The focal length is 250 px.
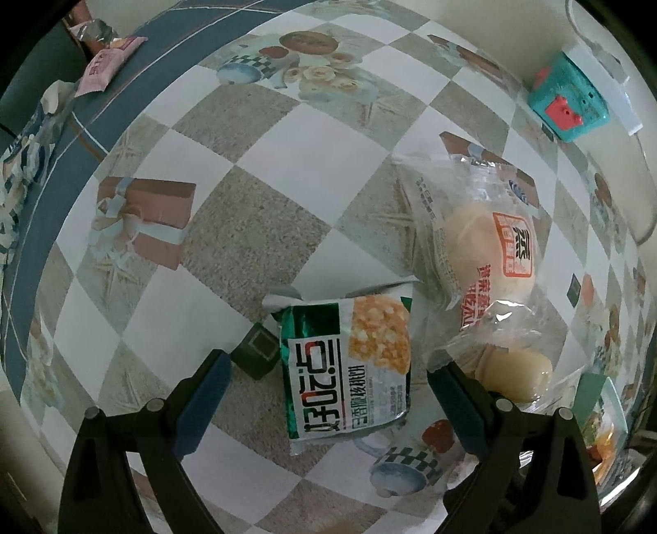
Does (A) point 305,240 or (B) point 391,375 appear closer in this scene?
(B) point 391,375

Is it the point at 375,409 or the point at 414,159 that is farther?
the point at 414,159

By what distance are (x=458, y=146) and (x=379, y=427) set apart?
0.572ft

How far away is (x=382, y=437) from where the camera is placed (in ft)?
0.379

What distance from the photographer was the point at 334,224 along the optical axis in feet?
0.409

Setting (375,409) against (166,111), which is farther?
(166,111)

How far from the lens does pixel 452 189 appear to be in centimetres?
10.4

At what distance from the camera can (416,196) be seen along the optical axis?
130 mm

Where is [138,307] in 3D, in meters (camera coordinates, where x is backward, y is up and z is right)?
(-0.112, -0.014, -0.106)

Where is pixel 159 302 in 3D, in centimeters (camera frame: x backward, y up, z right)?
(-11.4, -1.1, -9.0)

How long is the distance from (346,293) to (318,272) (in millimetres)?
17

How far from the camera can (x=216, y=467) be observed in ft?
0.349

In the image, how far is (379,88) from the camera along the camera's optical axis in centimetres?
13.7

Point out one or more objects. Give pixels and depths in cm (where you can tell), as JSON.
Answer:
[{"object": "pink packet", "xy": [105, 66]}, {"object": "clear bun pack", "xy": [485, 242]}, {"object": "green snack pack", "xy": [349, 366], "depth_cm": 9.2}, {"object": "counter", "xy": [255, 136], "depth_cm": 12.7}, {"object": "teal box", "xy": [569, 101]}]

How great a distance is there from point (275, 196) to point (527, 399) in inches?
6.71

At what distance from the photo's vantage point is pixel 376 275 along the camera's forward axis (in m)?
0.124

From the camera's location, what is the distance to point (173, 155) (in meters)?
0.122

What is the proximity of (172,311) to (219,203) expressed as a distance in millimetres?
62
